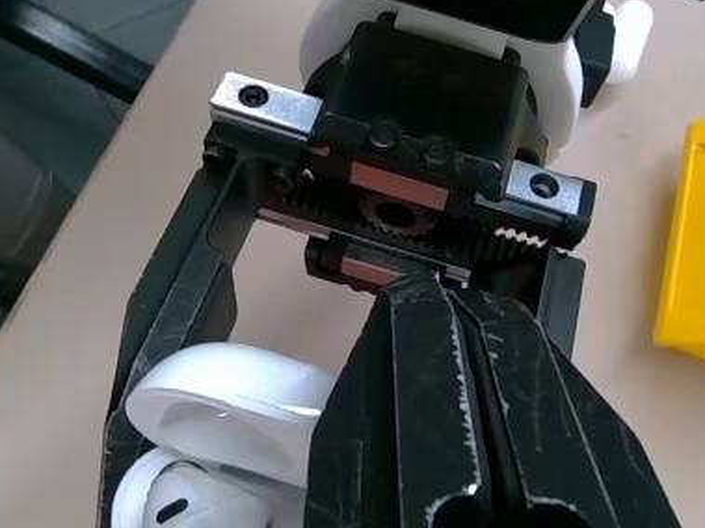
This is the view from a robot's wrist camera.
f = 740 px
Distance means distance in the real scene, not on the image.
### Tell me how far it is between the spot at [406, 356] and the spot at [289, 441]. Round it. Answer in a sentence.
The segment joining the spot at [406, 356] and the spot at [289, 441] has a length of 3 cm.

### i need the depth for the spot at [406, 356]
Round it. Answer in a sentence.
In this image, the depth of the spot at [406, 356] is roughly 7 cm.

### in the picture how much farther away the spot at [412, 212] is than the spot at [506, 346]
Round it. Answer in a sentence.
Relative to the spot at [506, 346], the spot at [412, 212] is further back by 8 cm.

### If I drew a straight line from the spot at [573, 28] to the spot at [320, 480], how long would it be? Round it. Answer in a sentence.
Measured point to point, the spot at [573, 28] and the spot at [320, 480] are 9 cm apart.

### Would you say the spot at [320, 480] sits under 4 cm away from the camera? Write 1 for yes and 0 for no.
0

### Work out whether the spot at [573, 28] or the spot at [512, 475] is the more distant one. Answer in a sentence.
Of the spot at [573, 28] and the spot at [512, 475], the more remote from the camera is the spot at [573, 28].

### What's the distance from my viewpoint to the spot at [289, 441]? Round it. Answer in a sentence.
The range from the camera to the spot at [289, 441] is 10 cm.

